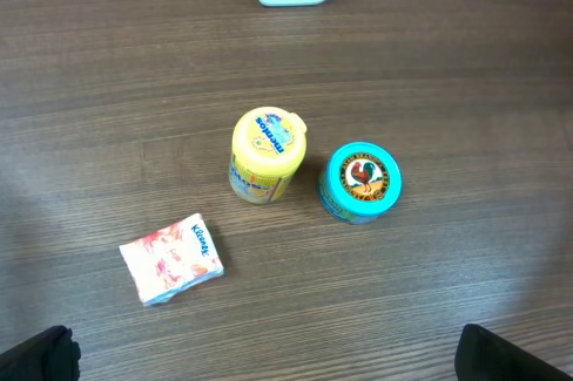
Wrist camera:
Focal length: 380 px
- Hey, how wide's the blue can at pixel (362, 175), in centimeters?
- About 7.9 centimeters
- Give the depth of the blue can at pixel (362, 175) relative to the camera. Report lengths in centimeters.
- About 35.4 centimeters
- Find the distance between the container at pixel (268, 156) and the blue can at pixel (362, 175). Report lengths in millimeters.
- About 114 millimeters
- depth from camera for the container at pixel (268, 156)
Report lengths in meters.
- About 0.281 meters
